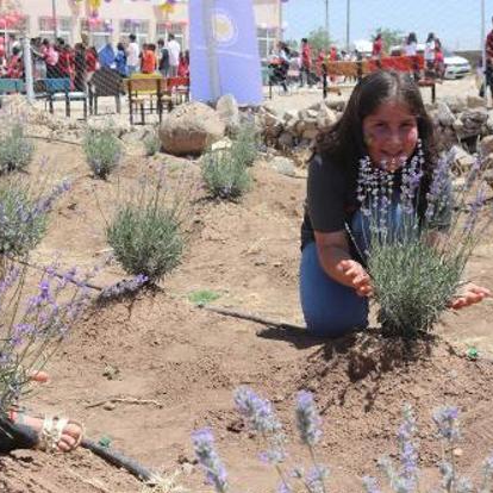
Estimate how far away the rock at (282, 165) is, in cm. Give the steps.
Edges: (270, 159), (296, 172)
True span ≈ 29.5 cm
Span in the image = √((296 − 270)² + (172 − 159)²) = 29 px
Focal length ≈ 930 px
Depth = focal length × true span / span in the image = 930 × 29.5 / 29 = 946.0 cm
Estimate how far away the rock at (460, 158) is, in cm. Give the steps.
Edges: (449, 150), (472, 167)
True span ≈ 27.6 cm
Span in the image = √((472 − 449)² + (167 − 150)²) = 29 px
Depth = focal length × true span / span in the image = 930 × 27.6 / 29 = 885.1 cm
